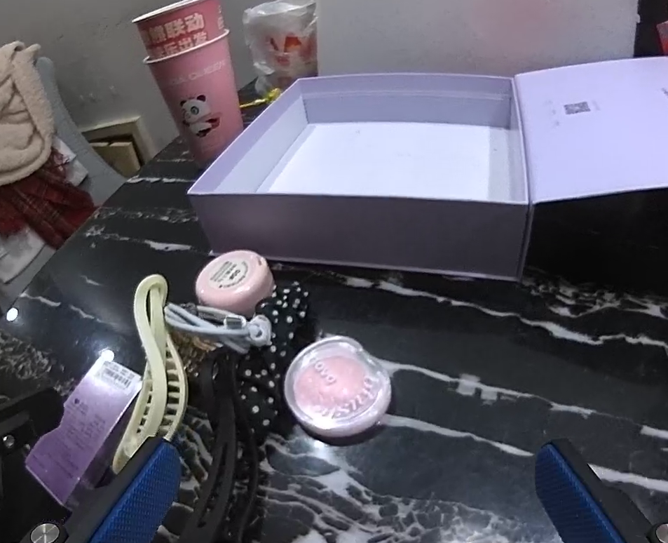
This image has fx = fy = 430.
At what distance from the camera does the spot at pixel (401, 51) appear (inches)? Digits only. 16.3
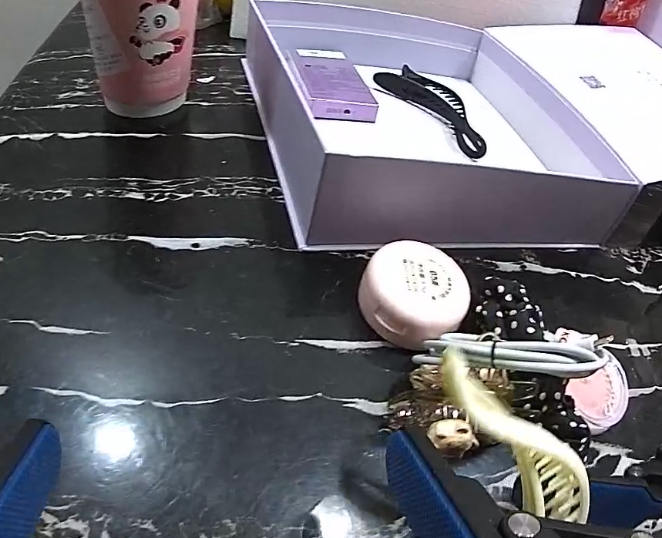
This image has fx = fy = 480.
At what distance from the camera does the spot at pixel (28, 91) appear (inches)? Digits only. 11.5
